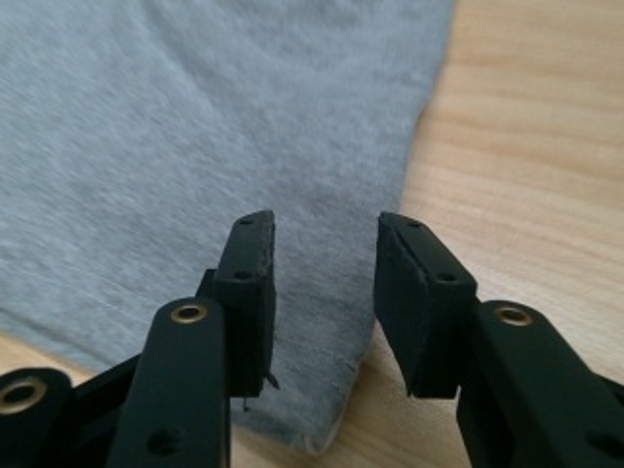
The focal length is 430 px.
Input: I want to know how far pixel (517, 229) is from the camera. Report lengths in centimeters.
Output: ~13.7 centimeters.
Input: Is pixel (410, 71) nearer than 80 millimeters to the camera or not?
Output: Nope.
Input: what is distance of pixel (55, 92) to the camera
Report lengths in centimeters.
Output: ~16.8 centimeters.
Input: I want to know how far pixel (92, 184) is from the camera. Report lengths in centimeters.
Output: ~14.9 centimeters.
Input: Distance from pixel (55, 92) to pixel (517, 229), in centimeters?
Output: ~18.2 centimeters.
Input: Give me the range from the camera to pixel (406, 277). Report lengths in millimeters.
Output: ~81 millimeters.
